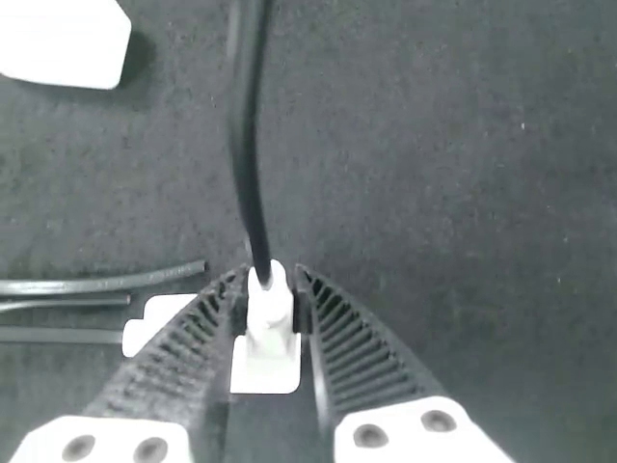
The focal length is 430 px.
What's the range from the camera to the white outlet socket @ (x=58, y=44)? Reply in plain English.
The white outlet socket @ (x=58, y=44) is at a depth of 154 mm.

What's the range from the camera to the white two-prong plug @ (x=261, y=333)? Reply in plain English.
The white two-prong plug @ (x=261, y=333) is at a depth of 117 mm.

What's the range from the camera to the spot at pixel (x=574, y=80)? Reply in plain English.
The spot at pixel (x=574, y=80) is at a depth of 163 mm.

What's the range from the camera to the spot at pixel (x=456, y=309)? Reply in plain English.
The spot at pixel (x=456, y=309) is at a depth of 150 mm.

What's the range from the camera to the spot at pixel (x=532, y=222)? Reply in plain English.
The spot at pixel (x=532, y=222) is at a depth of 155 mm.

